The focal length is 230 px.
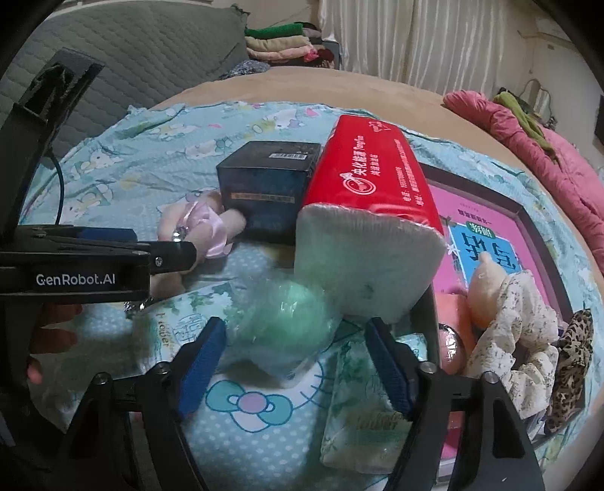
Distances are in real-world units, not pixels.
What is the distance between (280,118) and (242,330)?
0.429m

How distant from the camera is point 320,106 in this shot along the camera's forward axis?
0.456m

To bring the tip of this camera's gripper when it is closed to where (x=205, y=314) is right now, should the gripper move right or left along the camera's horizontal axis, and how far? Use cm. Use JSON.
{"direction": "left", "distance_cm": 5.8}

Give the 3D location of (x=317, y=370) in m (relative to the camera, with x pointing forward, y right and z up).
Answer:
(0.135, 0.012, -0.070)

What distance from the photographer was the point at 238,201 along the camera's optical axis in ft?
0.606

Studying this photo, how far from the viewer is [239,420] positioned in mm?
107

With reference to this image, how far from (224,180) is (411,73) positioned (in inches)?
114.46

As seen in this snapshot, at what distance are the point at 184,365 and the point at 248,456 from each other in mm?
72

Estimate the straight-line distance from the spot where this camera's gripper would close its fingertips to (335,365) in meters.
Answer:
0.040

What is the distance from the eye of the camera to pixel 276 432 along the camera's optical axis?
104 mm

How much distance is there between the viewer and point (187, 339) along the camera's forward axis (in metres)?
0.120

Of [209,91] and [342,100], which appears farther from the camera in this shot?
[209,91]

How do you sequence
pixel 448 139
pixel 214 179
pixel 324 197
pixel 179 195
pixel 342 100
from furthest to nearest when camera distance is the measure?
pixel 342 100, pixel 448 139, pixel 214 179, pixel 179 195, pixel 324 197

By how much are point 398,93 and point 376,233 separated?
43.05 inches

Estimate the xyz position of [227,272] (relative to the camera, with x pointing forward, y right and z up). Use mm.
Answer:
(179, -56, -11)

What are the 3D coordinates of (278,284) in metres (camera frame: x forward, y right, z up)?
(0.117, -0.010, -0.013)

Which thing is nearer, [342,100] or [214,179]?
[214,179]

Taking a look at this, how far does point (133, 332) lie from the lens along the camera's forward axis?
0.390ft

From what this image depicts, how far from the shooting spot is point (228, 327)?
12.4 cm

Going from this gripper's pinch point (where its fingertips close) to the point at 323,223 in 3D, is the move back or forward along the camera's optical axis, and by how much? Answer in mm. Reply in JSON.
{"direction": "back", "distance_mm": 28}

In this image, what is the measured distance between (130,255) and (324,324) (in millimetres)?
97

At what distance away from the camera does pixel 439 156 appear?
353 millimetres

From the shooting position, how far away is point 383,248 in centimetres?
10.3

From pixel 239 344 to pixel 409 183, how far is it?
0.416 ft

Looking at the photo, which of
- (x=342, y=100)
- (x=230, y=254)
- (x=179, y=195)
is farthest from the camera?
(x=342, y=100)

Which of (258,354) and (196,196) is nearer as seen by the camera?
(258,354)

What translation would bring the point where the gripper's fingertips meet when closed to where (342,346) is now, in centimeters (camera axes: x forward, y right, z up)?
(0.3, 2.6, -1.7)
